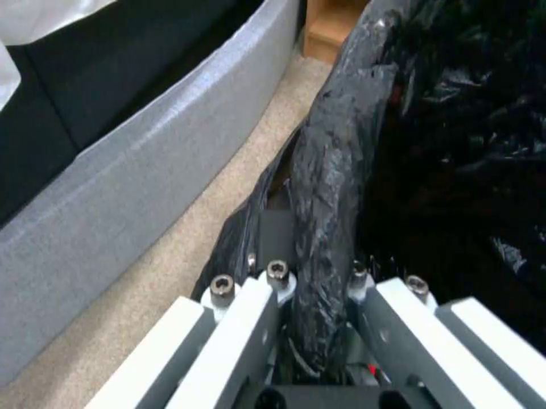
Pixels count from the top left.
Which one is closer to the lens, the surface at column 158, row 159 or the surface at column 40, row 19, in this image?
[1] the surface at column 158, row 159 [2] the surface at column 40, row 19
[2] the surface at column 40, row 19

In this picture, how far from the camera is the surface at column 160, row 118?
[1] 45.3 cm [2] 87.6 cm
[1] 45.3 cm

depth from camera for the surface at column 155, row 197
[1] 4.8 cm [2] 49.2 cm [3] 22.6 cm [4] 10.4 cm
[2] 49.2 cm

How far is the surface at column 186, row 88 from me, looking through this camera?
[1] 28.1 cm [2] 49.1 cm
[2] 49.1 cm

Give the depth of the surface at column 15, row 208 relative to the camera.
[1] 90.9 cm [2] 33.3 cm [3] 55.0 cm [4] 20.2 cm
[2] 33.3 cm

How far away from the viewer does the surface at column 144, row 48 sit?
[1] 42.0 cm [2] 21.5 cm [3] 11.0 cm [4] 82.1 cm
[1] 42.0 cm

Distance from the surface at column 158, row 159 to the surface at column 155, row 197?
[1] 5.6 cm [2] 11.7 cm
[1] 5.6 cm

Judging from the image, how far is the surface at column 160, row 118 from the surface at column 40, row 19?
[1] 19.4 cm [2] 6.0 cm [3] 8.8 cm [4] 13.1 cm
[1] 19.4 cm

